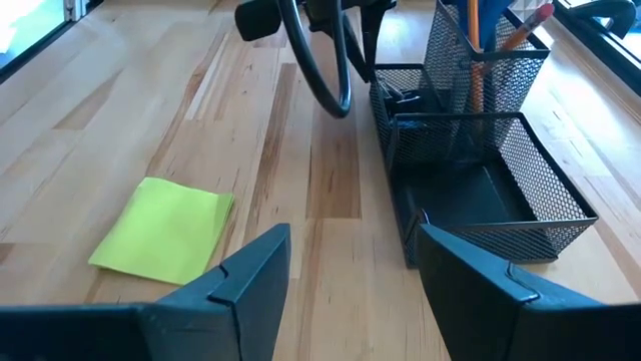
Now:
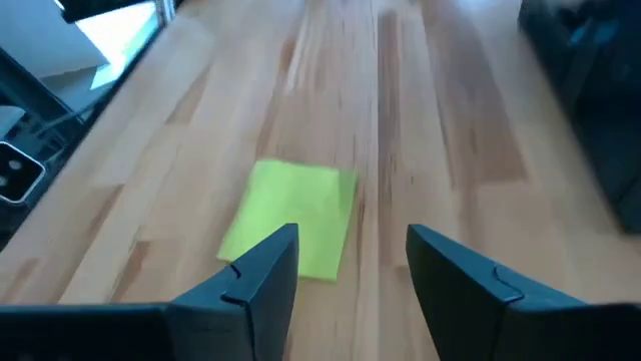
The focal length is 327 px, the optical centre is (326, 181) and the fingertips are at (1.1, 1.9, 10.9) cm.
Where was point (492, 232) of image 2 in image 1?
[327, 257]
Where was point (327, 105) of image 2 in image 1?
[221, 136]
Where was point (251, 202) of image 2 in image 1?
[133, 214]
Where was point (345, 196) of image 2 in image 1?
[219, 216]
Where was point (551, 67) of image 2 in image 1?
[381, 138]
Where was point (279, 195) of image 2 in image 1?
[161, 210]
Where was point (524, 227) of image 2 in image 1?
[349, 255]
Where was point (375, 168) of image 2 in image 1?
[249, 196]
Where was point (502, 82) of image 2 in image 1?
[358, 141]
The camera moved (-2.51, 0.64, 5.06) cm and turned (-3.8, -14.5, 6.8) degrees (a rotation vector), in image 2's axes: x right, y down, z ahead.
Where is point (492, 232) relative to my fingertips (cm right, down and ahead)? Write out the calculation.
In image 1: (327, 257)
Lens distortion: small
Without the rotation = (327, 257) rotated by (3.8, 14.5, -6.8) degrees = (419, 231)
Shift in x = 419 - 492 = -73 px
Pixels from centre = 419 - 326 = 93 px
Depth = (focal length × move right - pixels from centre × move ahead) / shift = (327 × (-2.51) - 93 × 5.06) / (-73) = (-820.77 - 470.58) / (-73) = -1291.35 / (-73) = 17.7 cm
Right of the camera = (x - centre x) × depth / focal length = (492 - 326) × 17.7 / 327 = 9.0 cm
Down from the camera = (y - centre y) × depth / focal length = (232 - 181) × 17.7 / 327 = 2.8 cm
From the fingertips = (right, down, depth) - fingertips = (9.0, 2.8, 17.7) - (1.1, 1.9, 10.9) = (7.9, 0.9, 6.8) cm
Would the fingertips close on that exact spot? no
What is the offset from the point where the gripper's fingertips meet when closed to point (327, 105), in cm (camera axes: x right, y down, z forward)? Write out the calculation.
In image 1: (221, 136)
Lens distortion: small
Without the rotation = (221, 136) rotated by (3.8, 14.5, -6.8) degrees = (301, 124)
Shift in x = 301 - 327 = -26 px
Pixels from centre = 301 - 326 = -25 px
Depth = (focal length × move right - pixels from centre × move ahead) / shift = (327 × (-2.51) - (-25) × 5.06) / (-26) = (-820.77 - (-126.5)) / (-26) = -694.27 / (-26) = 26.7 cm
Right of the camera = (x - centre x) × depth / focal length = (327 - 326) × 26.7 / 327 = 0.1 cm
Down from the camera = (y - centre y) × depth / focal length = (105 - 181) × 26.7 / 327 = -6.2 cm
From the fingertips = (right, down, depth) - fingertips = (0.1, -6.2, 26.7) - (1.1, 1.9, 10.9) = (-1.0, -8.1, 15.8) cm
Would the fingertips close on that exact spot? no
